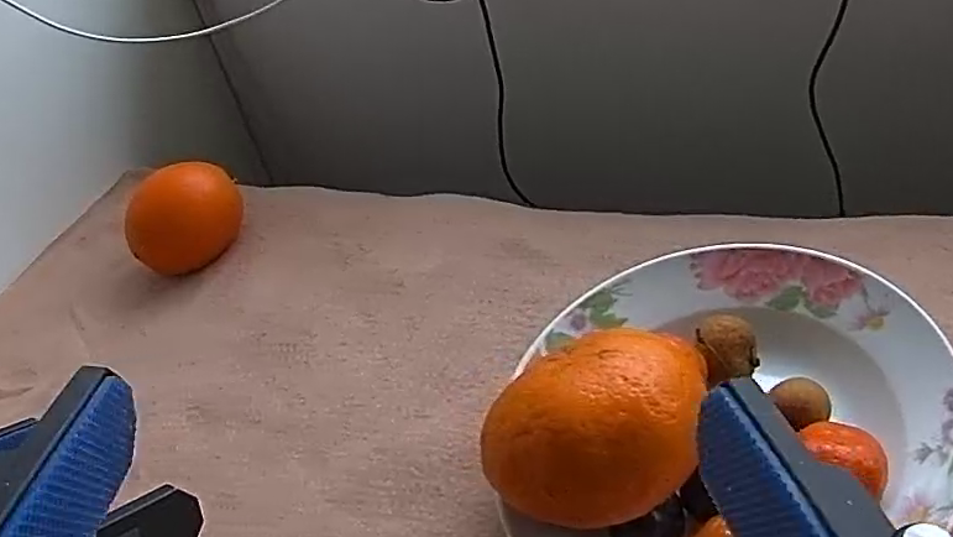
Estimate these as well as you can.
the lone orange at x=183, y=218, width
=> 7.4 centimetres
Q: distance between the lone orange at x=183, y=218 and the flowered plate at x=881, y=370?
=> roughly 37.0 centimetres
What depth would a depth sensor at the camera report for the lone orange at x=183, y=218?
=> Close to 43.4 centimetres.
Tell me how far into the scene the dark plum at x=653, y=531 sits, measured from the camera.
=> About 22.6 centimetres.
